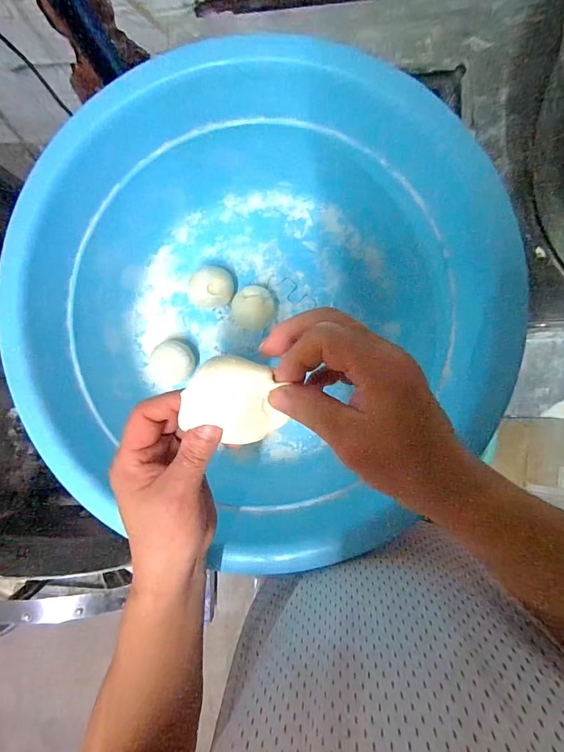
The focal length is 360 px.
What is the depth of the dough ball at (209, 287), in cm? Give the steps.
Edges: (188, 287), (235, 287)
Actual size ≈ 6.4 cm
Size in pixels = 235 - 188 = 47 px
Depth = focal length · actual size / size in pixels = 360 · 6.4 / 47 = 49.0 cm
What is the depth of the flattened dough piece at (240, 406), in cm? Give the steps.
Edges: (177, 418), (290, 418)
Actual size ≈ 7.7 cm
Size in pixels = 290 - 177 = 113 px
Depth = focal length · actual size / size in pixels = 360 · 7.7 / 113 = 24.5 cm
